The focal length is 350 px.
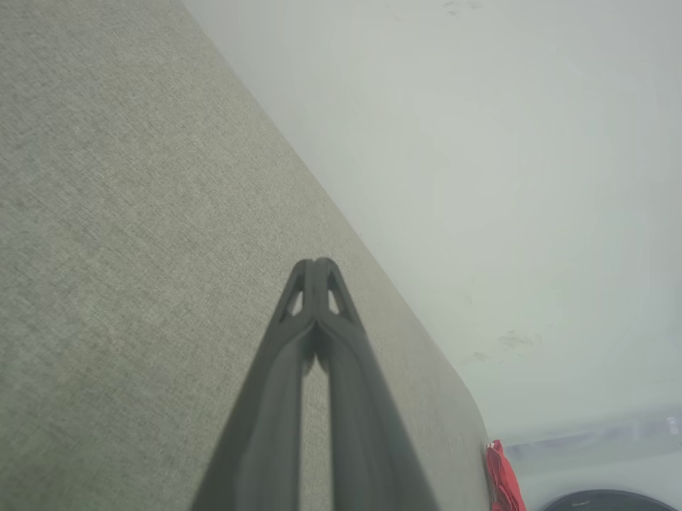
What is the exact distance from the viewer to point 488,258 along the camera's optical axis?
0.74 m

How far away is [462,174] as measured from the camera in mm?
630

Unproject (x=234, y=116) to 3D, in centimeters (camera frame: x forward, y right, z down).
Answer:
(31.3, -9.8, -12.9)

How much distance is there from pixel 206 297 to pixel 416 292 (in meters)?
0.66

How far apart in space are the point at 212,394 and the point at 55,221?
0.386 feet

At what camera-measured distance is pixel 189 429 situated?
0.17 meters

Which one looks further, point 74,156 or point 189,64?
point 189,64

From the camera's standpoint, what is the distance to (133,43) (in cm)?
23.8

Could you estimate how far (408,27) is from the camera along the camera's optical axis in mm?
499

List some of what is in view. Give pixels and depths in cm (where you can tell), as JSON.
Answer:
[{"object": "white appliance", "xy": [641, 468]}, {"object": "garment", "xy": [504, 480], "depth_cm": 54.6}]

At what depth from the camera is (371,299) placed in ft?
1.31

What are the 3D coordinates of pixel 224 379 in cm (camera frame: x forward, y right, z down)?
(20.0, -6.7, 7.1)

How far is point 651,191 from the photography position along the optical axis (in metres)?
0.62

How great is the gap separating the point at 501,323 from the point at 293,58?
737mm

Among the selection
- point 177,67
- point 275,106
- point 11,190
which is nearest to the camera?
point 11,190

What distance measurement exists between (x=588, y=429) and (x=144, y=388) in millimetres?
1355

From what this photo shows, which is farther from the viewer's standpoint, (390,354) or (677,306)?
(677,306)

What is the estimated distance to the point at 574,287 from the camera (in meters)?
0.76
